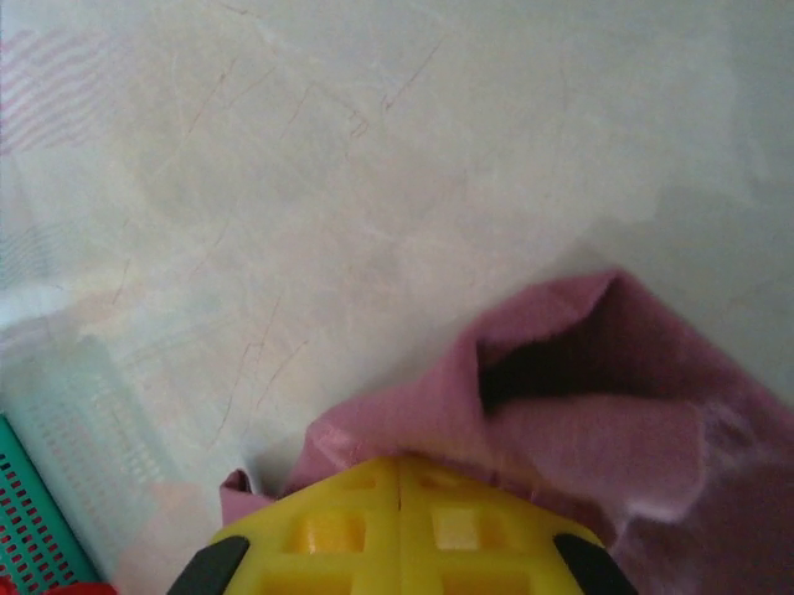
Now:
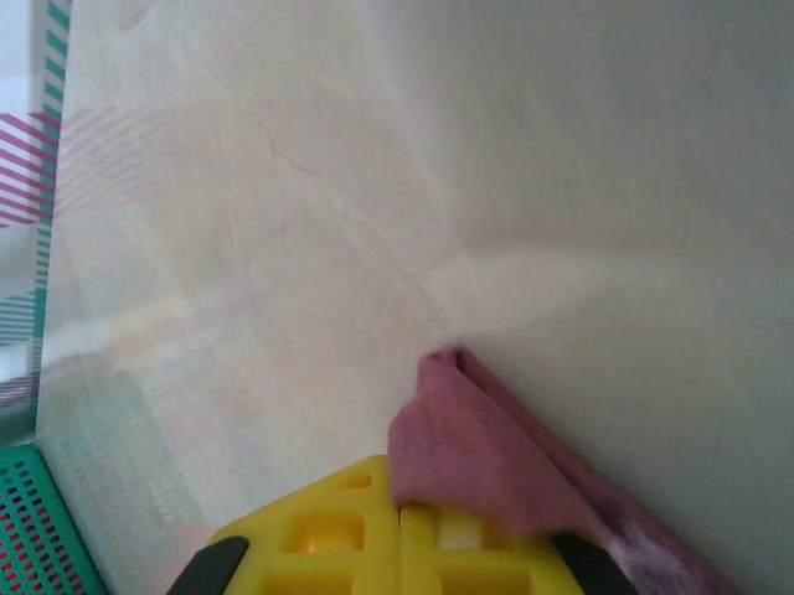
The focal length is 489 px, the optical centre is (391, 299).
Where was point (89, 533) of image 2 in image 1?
[66, 501]
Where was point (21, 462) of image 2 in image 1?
out of view
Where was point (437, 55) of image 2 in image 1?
out of view
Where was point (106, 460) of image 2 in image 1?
[75, 413]
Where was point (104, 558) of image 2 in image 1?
[83, 523]
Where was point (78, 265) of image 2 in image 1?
[32, 206]
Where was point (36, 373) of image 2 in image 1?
out of view
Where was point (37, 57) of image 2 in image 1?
out of view
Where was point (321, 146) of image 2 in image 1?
out of view
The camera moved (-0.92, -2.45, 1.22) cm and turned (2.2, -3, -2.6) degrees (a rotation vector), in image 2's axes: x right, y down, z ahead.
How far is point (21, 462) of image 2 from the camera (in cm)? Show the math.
Same point in image 1: out of view, so can't triangulate
Estimated depth ≈ 49.7 cm
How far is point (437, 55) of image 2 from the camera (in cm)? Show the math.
Same point in image 1: out of view, so can't triangulate
Estimated depth ≈ 6.3 cm
